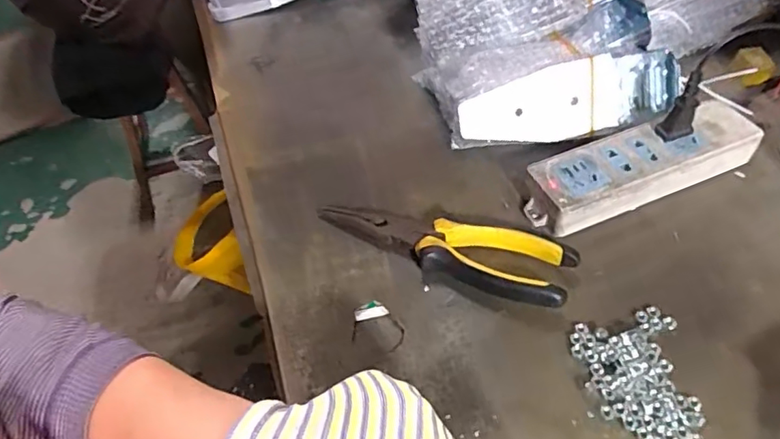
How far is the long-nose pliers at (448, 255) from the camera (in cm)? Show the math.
Edges: (322, 207), (572, 267)
Physical size across the line of sight: about 18.9 cm
Apparent size = sqrt((572 - 322)^2 + (267 - 207)^2) = 257 px
Focal length: about 540 px
Distance = focal length * physical size / apparent size = 540 * 18.9 / 257 = 39.7 cm
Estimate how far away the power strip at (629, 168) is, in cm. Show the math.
Edges: (524, 211), (756, 124)
Physical size across the line of sight: about 19.4 cm
Apparent size = sqrt((756 - 524)^2 + (211 - 124)^2) = 248 px
Distance = focal length * physical size / apparent size = 540 * 19.4 / 248 = 42.2 cm
